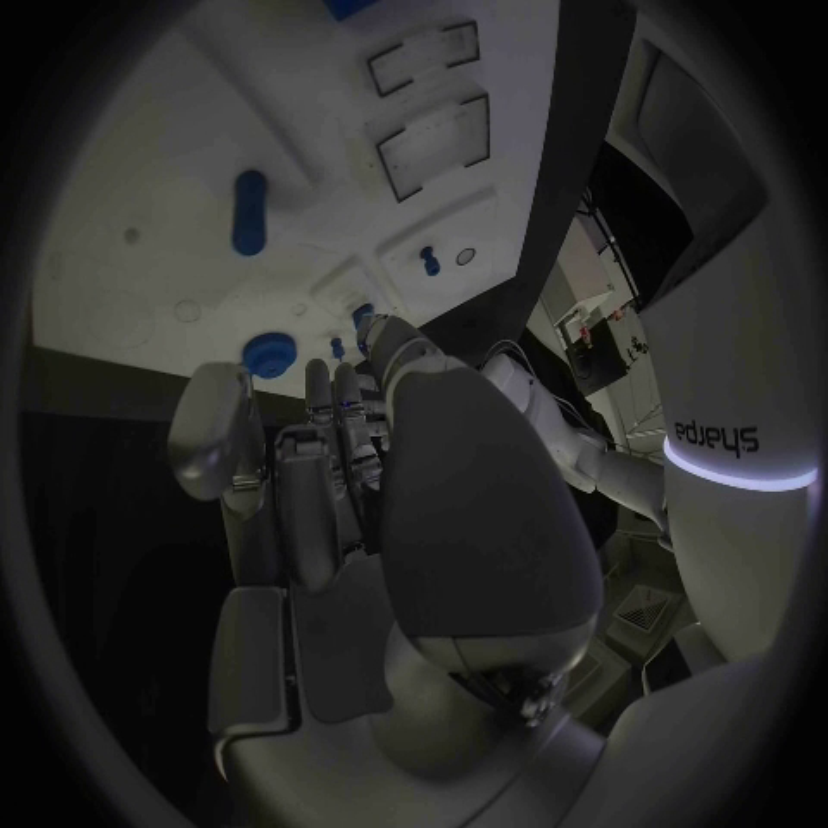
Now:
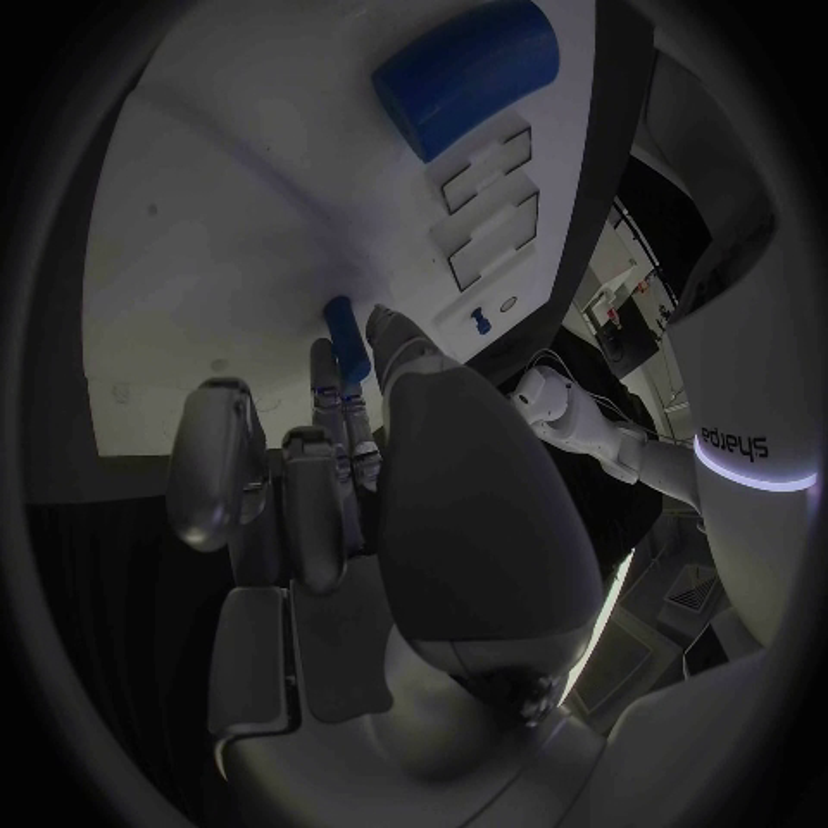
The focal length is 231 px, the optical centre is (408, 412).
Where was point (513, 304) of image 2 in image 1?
[471, 258]
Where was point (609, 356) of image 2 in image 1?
[577, 372]
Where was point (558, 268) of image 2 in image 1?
[525, 234]
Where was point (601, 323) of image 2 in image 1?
[572, 340]
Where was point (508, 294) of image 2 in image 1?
[464, 242]
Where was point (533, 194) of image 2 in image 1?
[482, 96]
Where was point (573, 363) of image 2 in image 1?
[540, 372]
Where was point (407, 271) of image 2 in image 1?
[340, 171]
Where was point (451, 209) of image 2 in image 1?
[381, 91]
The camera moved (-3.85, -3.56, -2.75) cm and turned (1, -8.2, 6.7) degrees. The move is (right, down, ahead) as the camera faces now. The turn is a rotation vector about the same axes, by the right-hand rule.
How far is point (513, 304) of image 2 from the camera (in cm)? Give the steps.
Same point in image 1: (471, 258)
Lens distortion: too large to triangulate
Estimated depth ~ 23.7 cm
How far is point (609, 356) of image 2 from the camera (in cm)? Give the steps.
Same point in image 1: (577, 372)
Lens distortion: too large to triangulate
Estimated depth ~ 109.2 cm
